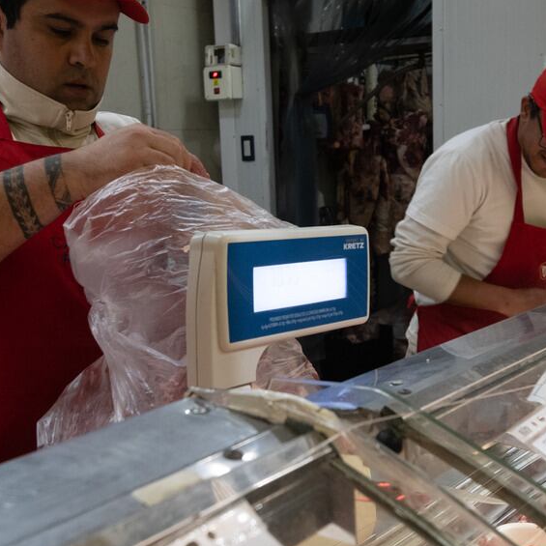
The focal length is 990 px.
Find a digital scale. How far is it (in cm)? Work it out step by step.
Position in the image: (270, 295)
Edge pixels: (186, 337), (367, 244)
Apparent span = √((367 - 186)² + (337 - 244)²) = 203 px
Real span ≈ 22.2 cm
Distance from the camera = focal length × real span / apparent span = 990 × 22.2 / 203 = 108.3 cm
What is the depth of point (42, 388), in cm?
154.1
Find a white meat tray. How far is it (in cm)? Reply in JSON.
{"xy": [535, 537], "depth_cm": 108.7}
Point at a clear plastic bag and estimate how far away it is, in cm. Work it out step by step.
Position in the image: (146, 295)
Edge pixels: (106, 423), (183, 172)
Apparent span = √((183 - 106)² + (423 - 172)²) = 263 px
Real span ≈ 33.1 cm
Distance from the camera = focal length × real span / apparent span = 990 × 33.1 / 263 = 124.6 cm
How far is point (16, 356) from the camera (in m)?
1.512
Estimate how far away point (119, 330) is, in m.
1.230
